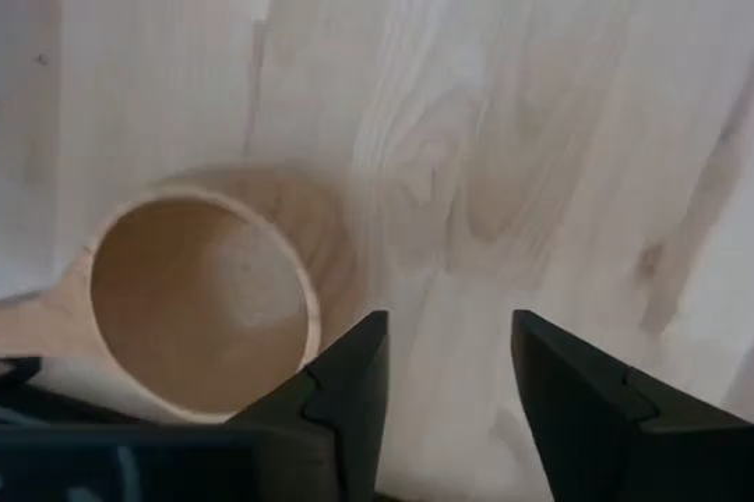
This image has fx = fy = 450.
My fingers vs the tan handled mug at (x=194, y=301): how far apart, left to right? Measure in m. 0.105 m left
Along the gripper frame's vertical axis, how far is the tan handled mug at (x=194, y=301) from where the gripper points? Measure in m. 0.031 m down
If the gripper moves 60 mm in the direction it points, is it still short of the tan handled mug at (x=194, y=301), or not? yes
